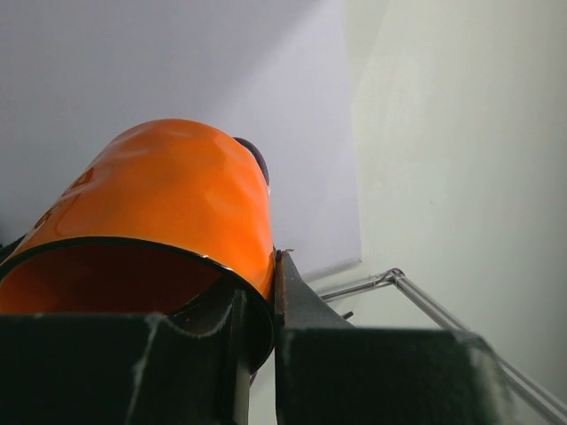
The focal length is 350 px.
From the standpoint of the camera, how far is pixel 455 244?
1.210 meters

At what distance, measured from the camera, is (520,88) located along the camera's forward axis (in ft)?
3.592

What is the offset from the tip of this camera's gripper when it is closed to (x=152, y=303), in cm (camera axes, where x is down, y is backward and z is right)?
(2.1, -0.2, -5.1)

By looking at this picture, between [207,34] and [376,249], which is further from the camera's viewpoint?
[376,249]

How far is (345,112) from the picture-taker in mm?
928

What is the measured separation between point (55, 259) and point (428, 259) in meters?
1.237

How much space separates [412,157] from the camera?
107.5 centimetres

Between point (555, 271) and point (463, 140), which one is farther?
point (555, 271)

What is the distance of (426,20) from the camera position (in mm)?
969

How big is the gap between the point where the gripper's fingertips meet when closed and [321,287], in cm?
98.8

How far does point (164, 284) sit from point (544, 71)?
1.382 meters

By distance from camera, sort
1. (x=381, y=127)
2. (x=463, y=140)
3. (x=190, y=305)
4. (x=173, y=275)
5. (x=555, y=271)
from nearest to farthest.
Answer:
1. (x=190, y=305)
2. (x=173, y=275)
3. (x=381, y=127)
4. (x=463, y=140)
5. (x=555, y=271)

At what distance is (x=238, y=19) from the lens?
30.86 inches

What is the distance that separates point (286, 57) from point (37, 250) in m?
0.847

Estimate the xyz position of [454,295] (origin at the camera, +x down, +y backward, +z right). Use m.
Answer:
(0.299, -1.278, 0.641)

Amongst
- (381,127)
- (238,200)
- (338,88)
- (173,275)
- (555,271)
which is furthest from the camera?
(555,271)

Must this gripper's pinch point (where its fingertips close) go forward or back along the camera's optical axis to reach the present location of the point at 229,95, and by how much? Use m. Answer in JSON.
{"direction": "forward", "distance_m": 0.678}

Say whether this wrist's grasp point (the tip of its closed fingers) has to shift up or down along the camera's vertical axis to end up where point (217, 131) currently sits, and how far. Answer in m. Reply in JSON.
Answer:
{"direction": "up", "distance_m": 0.054}

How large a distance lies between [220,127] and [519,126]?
3.219 feet

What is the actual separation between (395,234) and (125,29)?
936mm

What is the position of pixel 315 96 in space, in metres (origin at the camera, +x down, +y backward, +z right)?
(-0.305, -0.889, 0.086)

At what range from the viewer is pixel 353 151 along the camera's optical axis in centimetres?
97.7

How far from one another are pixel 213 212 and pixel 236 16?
2.672 ft

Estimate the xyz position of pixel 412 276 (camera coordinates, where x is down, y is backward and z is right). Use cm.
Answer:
(21.6, -120.8, 45.5)

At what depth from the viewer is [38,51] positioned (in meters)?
0.707

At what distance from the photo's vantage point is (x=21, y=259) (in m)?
0.093

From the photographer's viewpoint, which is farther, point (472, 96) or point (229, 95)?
point (472, 96)
